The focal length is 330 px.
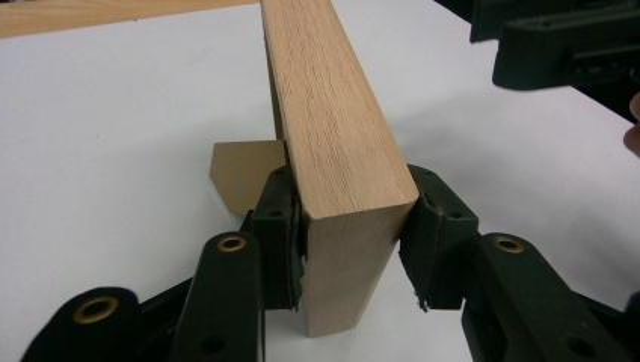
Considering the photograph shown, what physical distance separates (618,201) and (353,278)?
319 millimetres

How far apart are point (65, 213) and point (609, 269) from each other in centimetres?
36.2

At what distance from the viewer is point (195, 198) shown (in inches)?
8.03

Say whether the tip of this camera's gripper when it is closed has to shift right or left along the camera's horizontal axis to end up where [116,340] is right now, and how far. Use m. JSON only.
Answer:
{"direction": "left", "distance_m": 0.041}

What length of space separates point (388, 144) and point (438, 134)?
0.779 feet

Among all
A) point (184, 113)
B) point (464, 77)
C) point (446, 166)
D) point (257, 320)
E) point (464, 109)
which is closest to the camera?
point (257, 320)

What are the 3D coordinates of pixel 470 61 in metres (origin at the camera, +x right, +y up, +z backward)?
(0.184, 0.148, -0.399)

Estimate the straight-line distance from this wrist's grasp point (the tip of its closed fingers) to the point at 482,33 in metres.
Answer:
0.099

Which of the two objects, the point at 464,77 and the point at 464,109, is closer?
the point at 464,109

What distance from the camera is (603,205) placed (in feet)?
0.927

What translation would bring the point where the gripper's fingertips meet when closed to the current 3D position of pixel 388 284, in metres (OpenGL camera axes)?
(0.031, -0.054, -0.082)

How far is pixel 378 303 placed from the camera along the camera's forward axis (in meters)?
0.187

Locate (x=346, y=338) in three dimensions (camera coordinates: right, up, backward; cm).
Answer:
(1.4, -8.3, -17.1)

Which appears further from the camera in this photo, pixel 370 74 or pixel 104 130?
pixel 370 74

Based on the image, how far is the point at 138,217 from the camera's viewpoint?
0.188m

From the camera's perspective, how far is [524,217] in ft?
0.831

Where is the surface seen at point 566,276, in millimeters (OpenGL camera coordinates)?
(173, -67, -227)

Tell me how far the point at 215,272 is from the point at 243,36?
1.036ft

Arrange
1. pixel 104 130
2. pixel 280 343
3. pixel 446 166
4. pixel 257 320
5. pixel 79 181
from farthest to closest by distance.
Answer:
pixel 446 166 > pixel 104 130 > pixel 79 181 > pixel 280 343 > pixel 257 320

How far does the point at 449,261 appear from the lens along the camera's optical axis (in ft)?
0.220

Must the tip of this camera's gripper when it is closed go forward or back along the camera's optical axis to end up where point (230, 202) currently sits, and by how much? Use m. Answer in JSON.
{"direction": "forward", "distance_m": 0.087}

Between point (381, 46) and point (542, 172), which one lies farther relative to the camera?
point (381, 46)

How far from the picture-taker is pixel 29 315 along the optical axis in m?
0.149

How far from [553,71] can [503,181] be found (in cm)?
18.5

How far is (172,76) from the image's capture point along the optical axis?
269 millimetres

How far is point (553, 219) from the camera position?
0.851 ft

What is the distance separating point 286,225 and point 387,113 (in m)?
0.250
